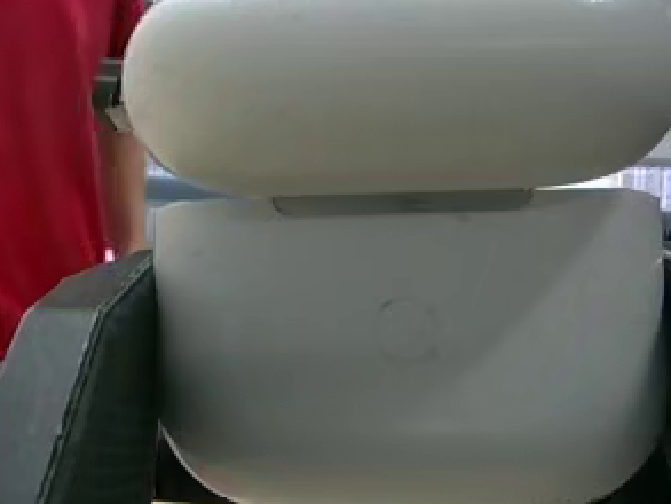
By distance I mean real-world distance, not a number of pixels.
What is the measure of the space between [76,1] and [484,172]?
94.1cm

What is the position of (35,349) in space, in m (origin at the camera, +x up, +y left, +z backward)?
(-0.008, 0.026, -0.076)

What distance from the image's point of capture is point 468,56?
0.079 metres

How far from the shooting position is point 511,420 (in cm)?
8.4

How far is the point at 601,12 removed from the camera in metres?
0.080

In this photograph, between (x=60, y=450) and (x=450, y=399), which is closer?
(x=60, y=450)

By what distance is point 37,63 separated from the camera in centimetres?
92.6

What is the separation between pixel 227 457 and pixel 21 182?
90.7cm

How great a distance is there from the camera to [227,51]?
0.262ft

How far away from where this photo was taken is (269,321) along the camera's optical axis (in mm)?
89

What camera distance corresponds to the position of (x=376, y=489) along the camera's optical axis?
0.285 feet

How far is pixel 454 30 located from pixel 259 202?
1.00 inches

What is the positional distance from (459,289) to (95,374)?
0.035 metres

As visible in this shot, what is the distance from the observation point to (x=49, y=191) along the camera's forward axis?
0.944 meters

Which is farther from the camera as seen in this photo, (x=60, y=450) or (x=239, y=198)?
(x=239, y=198)

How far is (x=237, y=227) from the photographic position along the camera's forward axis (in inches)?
3.53

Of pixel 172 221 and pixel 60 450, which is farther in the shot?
pixel 172 221

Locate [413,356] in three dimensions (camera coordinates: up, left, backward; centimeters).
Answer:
(-1.0, -0.7, -8.7)

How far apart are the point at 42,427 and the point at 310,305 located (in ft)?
0.101

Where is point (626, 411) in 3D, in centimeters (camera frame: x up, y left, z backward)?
(-1.5, -2.7, -8.6)
